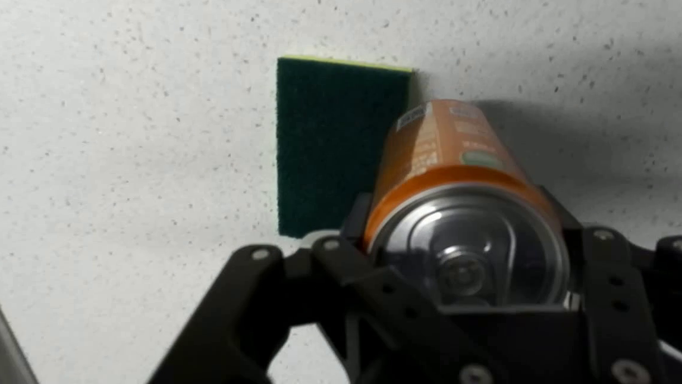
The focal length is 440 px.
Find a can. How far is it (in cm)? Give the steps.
Location: (462, 230)
Edge pixels: (373, 204), (550, 204)
Apparent span = 550 - 373 = 177 px
Real span ≈ 5.1 cm
Depth = focal length · real span / apparent span = 440 · 5.1 / 177 = 12.7 cm
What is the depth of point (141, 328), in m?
0.341
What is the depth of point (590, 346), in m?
0.078
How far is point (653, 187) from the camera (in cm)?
23.1
